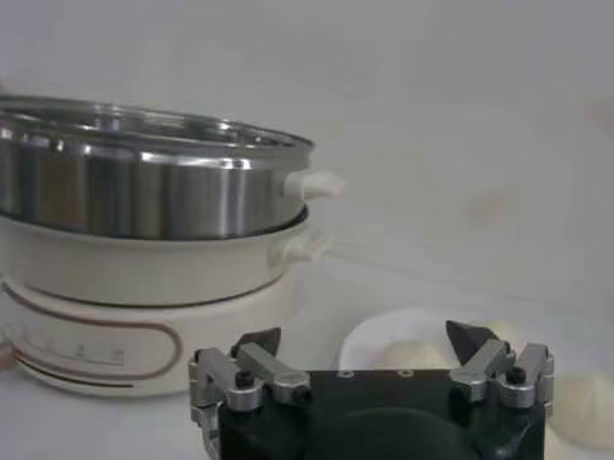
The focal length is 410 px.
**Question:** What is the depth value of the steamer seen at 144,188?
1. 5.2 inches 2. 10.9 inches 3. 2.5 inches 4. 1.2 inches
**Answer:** 2. 10.9 inches

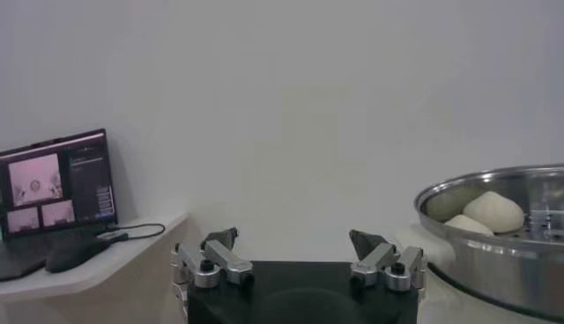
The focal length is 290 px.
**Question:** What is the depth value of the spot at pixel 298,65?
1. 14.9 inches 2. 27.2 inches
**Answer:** 2. 27.2 inches

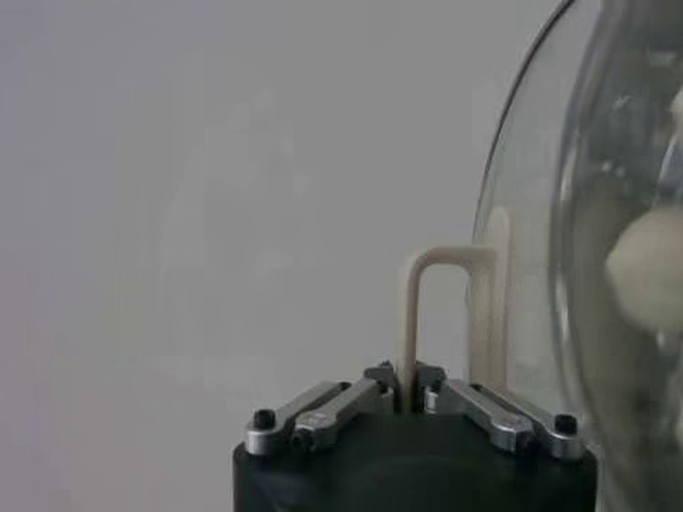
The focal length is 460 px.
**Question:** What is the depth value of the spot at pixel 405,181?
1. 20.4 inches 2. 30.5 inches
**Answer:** 1. 20.4 inches

